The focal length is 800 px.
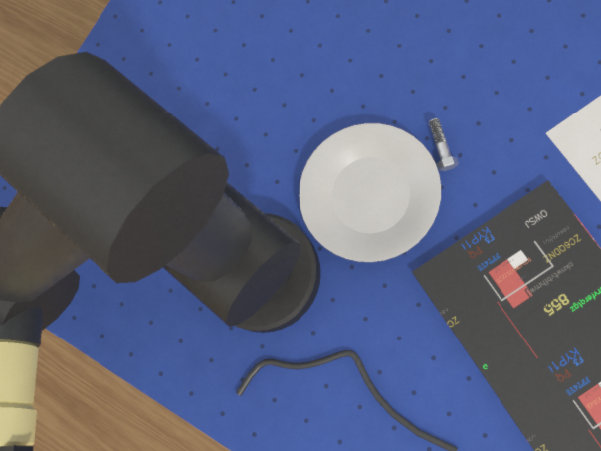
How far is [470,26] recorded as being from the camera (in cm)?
85.6

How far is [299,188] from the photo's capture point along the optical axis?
2.803 ft

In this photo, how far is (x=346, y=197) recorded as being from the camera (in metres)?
0.838

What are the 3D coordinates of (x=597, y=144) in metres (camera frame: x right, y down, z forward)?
(0.302, -0.082, 0.803)

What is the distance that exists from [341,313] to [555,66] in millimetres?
342

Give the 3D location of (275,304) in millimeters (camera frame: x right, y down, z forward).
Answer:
(-25, 78, 797)

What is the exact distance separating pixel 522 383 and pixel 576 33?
37.0cm

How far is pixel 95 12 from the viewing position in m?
1.985

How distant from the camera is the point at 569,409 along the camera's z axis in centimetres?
74.7

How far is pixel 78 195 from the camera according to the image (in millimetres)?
419

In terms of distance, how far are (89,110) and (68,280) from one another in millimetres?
394

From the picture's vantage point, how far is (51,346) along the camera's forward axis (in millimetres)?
1825

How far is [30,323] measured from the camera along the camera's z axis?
2.500 ft

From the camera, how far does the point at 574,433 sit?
74.2 cm

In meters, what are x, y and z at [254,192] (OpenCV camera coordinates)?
(-0.050, -0.035, 0.863)
